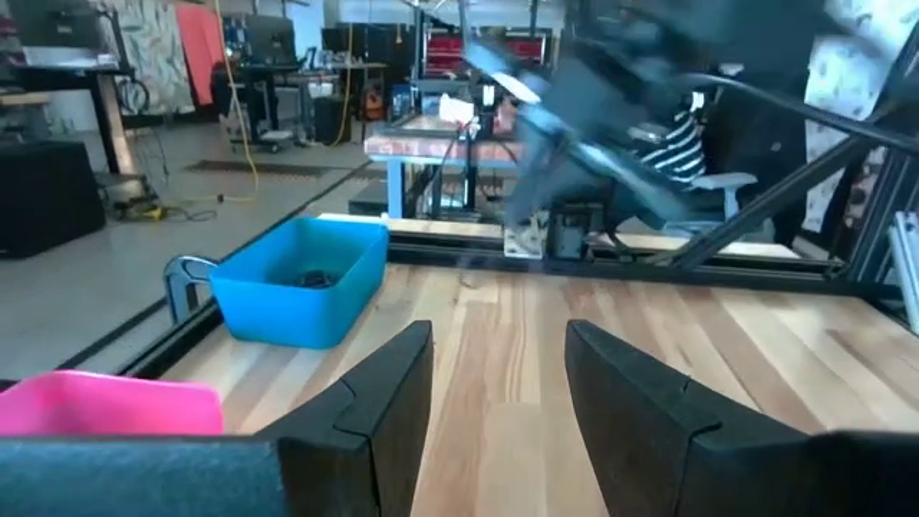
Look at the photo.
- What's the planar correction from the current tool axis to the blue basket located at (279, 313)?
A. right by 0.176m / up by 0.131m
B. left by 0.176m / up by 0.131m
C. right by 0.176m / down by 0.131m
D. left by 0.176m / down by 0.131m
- D
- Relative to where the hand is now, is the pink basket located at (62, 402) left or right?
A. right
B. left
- B
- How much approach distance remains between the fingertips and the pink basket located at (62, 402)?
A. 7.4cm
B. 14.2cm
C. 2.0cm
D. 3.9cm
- B
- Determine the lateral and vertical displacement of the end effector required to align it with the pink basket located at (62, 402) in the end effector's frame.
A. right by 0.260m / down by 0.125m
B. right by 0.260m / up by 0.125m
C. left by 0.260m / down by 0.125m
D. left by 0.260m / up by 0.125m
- C
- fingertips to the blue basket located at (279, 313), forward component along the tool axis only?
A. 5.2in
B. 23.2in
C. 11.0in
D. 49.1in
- C
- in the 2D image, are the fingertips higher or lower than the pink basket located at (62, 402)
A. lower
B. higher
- B
